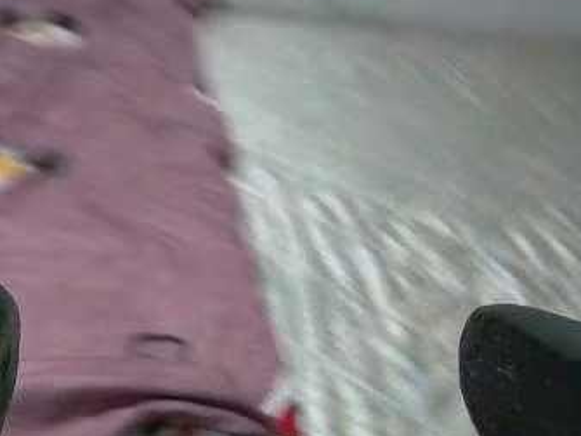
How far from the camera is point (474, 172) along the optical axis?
0.94 m

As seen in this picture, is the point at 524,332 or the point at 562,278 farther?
the point at 562,278

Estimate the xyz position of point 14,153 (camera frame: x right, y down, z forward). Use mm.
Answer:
(-296, -69, 735)

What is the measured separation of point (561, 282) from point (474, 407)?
0.67 metres

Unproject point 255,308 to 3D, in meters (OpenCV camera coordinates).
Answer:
(-0.028, 0.070, 0.544)

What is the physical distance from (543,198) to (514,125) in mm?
245

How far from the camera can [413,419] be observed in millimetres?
521

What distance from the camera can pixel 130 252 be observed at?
59.3 centimetres

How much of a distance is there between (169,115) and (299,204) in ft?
0.69

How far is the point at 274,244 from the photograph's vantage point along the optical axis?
2.298ft

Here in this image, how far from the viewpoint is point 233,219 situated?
27.53 inches

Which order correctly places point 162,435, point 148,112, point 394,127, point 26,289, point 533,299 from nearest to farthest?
point 162,435 → point 26,289 → point 533,299 → point 148,112 → point 394,127

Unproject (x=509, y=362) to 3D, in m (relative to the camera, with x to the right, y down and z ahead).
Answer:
(0.027, 0.019, 0.093)

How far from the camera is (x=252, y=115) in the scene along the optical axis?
0.98m

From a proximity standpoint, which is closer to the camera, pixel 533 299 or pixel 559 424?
pixel 559 424

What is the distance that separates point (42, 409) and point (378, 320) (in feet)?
1.12

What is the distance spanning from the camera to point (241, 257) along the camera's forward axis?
60.1 centimetres

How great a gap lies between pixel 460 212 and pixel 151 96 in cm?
40.9

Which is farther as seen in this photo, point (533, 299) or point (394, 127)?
point (394, 127)

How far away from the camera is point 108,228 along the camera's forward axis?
2.050ft

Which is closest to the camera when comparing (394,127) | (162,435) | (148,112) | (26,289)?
(162,435)

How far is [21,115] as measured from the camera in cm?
82.4

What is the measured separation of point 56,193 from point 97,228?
0.271ft
